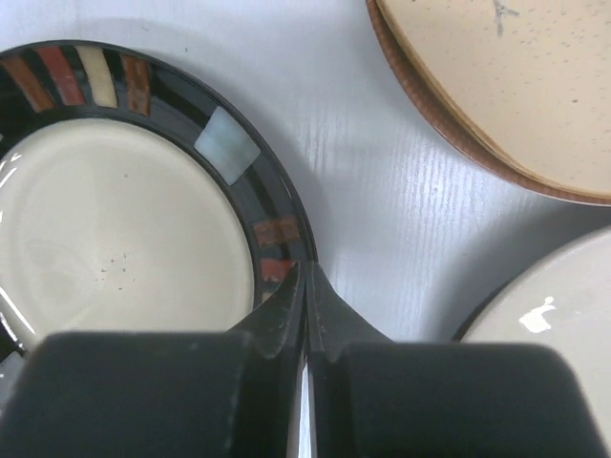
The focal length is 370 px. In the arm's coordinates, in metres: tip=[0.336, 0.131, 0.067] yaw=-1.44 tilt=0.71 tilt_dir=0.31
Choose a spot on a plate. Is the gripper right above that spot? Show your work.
Plate: pixel (154, 215)
Where the gripper would land: (319, 255)
Offset right in the image ≈ -0.080 m
Offset up in the image ≈ 0.023 m
Image right, in the arm's axes = (cos(yaw), sin(yaw)) = (cos(-1.44), sin(-1.44)) = (0.130, -0.991)
Image up, in the arm's axes = (-sin(yaw), cos(yaw)) = (0.991, 0.130)
Move = offset right * image right + offset up * image up = -0.080 * (0.130, -0.991) + 0.023 * (0.991, 0.130) = (0.012, 0.082) m
Goal = tip + move = (0.336, 0.131) + (0.012, 0.082) = (0.348, 0.213) m
Length of the move = sqrt(0.012^2 + 0.082^2) = 0.083 m
Lined up (within 0.02 m)? 0.083 >= 0.02, so no
